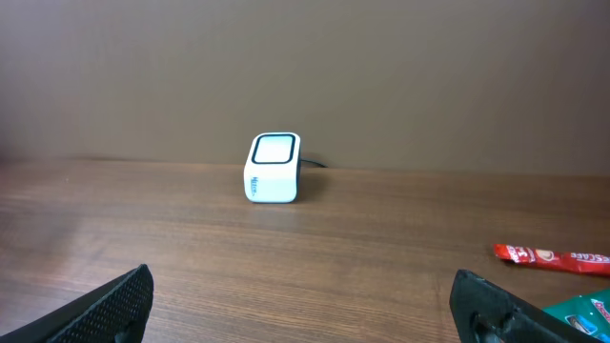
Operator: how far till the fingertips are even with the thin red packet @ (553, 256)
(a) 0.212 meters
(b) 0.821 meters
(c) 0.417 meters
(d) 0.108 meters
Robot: (a)
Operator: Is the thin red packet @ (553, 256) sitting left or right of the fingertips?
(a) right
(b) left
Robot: (a)
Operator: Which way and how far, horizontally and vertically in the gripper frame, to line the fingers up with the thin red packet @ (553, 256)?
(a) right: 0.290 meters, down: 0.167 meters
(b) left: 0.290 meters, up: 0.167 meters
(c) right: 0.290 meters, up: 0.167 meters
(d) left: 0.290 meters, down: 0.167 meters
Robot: (a)
